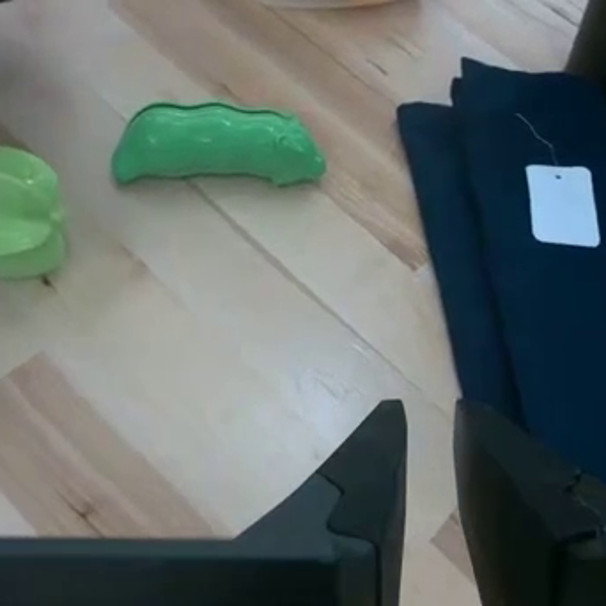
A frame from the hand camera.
The z-distance from the camera to the dark blue cloth located at <583, 353> is 258 millimetres.
In reality, the lumpy green toy pea pod located at <215, 139> is 32 millimetres wide.
The longest visible dimension of the lumpy green toy pea pod located at <215, 139> is 85 millimetres.
Between the lumpy green toy pea pod located at <215, 139> and the white label located at <560, 185>, the one more in the foreground is the lumpy green toy pea pod.
